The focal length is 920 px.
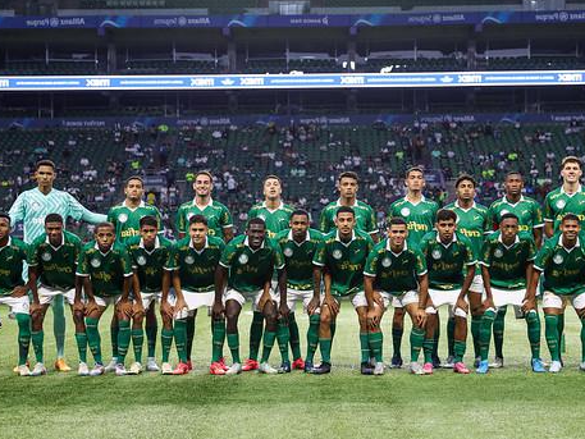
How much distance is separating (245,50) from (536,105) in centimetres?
1474

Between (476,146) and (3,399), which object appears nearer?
(3,399)

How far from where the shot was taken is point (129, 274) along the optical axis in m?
10.2

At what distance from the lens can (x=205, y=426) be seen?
7.02m

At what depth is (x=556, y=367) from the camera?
983 cm

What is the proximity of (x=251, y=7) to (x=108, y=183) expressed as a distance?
12.2m

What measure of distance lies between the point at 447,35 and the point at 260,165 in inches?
458

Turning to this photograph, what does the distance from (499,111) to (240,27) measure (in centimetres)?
1330

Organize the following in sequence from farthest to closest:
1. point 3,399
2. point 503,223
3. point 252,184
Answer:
point 252,184
point 503,223
point 3,399

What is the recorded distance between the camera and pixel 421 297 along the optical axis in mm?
9938

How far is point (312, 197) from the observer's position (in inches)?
1560

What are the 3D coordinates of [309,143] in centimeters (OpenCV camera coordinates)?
(79, -359, 4349)

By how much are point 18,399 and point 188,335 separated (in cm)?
252

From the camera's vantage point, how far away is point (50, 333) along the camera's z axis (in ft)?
55.0

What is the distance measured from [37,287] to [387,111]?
35824 mm

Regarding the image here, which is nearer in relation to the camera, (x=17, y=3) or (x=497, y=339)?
(x=497, y=339)

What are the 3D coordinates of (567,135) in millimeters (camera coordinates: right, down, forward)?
(13202, -4053, 43656)

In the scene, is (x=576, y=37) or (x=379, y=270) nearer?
(x=379, y=270)

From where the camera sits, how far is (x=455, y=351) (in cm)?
1028

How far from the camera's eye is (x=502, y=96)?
45111 millimetres

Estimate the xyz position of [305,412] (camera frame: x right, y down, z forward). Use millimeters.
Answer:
(106, 1597, 7565)

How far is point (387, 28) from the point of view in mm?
44401

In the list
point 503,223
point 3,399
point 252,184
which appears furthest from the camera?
point 252,184
